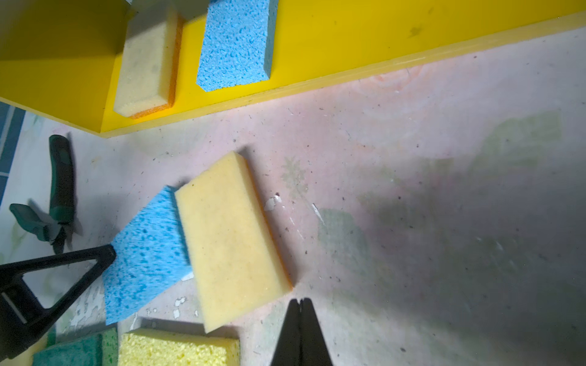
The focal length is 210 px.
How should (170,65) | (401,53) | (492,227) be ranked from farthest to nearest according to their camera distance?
(170,65) > (401,53) > (492,227)

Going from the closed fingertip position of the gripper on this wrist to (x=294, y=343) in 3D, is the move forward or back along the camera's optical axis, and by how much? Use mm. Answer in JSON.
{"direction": "back", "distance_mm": 26}

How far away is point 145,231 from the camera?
19.8 cm

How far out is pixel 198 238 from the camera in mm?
172

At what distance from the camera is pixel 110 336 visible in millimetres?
208

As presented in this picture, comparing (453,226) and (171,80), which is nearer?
(453,226)

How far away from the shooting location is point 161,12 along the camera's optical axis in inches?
8.83

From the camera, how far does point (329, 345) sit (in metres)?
0.14

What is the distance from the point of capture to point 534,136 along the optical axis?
12.2 centimetres

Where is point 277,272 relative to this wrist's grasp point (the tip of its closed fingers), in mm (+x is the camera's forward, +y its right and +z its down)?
(47, -13, 2)

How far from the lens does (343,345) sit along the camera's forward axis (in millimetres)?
139

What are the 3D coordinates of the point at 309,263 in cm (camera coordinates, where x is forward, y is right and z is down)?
(15.7, 0.9, 5.2)

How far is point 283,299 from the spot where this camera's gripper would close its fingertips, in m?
0.07

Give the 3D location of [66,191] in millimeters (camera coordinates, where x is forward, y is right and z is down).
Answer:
(285, -320, 1)

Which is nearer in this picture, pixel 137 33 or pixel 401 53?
pixel 401 53

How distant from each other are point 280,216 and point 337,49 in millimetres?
135

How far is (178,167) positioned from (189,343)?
0.517 ft

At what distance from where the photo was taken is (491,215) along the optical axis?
0.403ft

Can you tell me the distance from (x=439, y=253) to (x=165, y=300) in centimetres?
23.7

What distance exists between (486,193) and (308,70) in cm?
15.0

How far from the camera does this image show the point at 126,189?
0.25 meters

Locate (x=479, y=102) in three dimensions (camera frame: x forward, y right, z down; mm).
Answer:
(135, 119, -55)

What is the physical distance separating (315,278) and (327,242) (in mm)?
27

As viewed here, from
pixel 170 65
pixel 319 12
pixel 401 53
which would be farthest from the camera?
pixel 170 65

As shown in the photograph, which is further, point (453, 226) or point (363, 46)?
point (363, 46)

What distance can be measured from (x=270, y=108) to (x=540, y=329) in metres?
0.23

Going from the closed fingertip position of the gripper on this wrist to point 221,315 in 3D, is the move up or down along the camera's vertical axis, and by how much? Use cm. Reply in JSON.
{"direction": "down", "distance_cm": 3.5}
